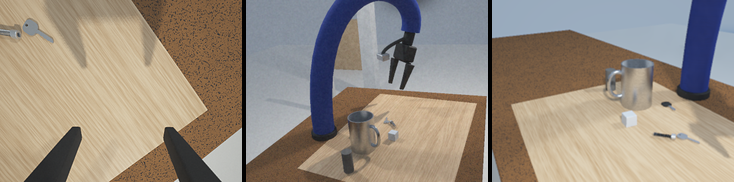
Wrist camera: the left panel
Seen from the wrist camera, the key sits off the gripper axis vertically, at 91 millimetres up.
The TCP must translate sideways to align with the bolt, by 151 millimetres to the left.
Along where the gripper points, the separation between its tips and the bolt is 94 millimetres.
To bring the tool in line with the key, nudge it left.
